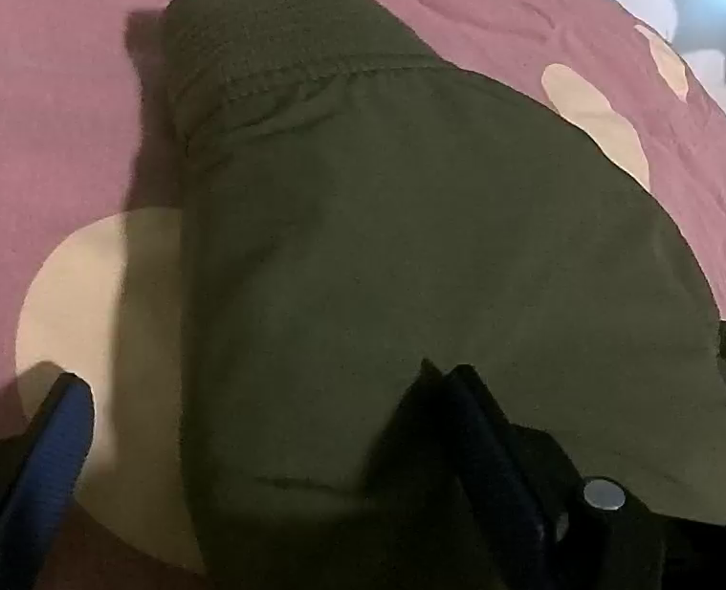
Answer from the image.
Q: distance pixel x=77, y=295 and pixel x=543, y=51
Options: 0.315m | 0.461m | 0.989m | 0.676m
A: 0.315m
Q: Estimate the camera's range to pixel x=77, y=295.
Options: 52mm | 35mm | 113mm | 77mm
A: 113mm
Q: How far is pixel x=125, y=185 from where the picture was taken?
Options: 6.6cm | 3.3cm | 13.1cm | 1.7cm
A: 13.1cm
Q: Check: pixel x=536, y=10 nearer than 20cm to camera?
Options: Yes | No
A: No
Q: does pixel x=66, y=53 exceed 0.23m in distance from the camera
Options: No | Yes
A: No
